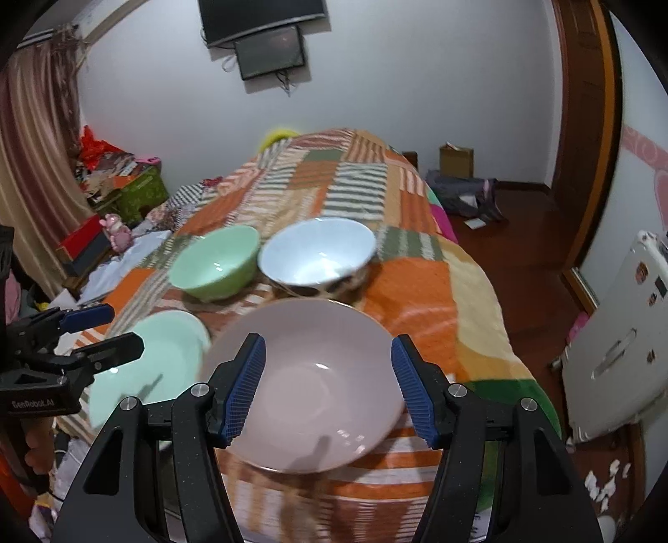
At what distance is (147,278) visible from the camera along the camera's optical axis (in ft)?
1.423

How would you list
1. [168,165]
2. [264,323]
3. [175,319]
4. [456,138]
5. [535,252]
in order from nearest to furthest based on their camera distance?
[264,323]
[175,319]
[535,252]
[456,138]
[168,165]

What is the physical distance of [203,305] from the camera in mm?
326

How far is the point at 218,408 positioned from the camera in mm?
68

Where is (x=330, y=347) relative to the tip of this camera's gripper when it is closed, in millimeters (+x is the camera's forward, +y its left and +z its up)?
(103, -3, -28)

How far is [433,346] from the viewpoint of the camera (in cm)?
19.8

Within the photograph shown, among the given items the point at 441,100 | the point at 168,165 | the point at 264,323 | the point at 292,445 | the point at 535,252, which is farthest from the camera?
the point at 168,165

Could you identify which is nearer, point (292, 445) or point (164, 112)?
point (292, 445)

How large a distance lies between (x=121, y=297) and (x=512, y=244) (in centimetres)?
170.3

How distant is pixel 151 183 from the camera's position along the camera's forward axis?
1483 millimetres

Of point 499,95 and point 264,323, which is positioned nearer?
point 264,323

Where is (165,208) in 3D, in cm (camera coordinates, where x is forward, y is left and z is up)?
(108.9, 80.8, 35.0)

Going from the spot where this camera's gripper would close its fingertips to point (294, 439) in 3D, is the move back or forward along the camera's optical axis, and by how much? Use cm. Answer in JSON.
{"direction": "forward", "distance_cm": 4.2}

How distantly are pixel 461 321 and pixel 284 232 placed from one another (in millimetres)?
260

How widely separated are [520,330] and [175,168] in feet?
7.692

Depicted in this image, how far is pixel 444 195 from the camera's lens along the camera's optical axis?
139.1 centimetres

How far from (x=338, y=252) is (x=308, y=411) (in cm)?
22.5

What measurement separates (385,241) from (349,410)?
0.797 ft

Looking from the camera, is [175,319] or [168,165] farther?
[168,165]

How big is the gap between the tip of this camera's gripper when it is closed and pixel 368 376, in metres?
0.090

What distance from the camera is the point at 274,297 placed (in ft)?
1.041

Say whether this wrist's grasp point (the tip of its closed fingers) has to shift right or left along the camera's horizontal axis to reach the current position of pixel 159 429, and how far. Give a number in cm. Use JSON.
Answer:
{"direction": "left", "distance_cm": 5.4}

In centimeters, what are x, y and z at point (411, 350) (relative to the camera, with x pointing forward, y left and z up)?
(9.9, -3.5, -3.0)

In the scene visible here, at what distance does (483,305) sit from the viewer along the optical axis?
26.2 cm

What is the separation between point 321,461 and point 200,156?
6.410 ft

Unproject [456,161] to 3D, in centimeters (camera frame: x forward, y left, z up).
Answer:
(126.3, -76.4, 67.7)

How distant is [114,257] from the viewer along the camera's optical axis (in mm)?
890
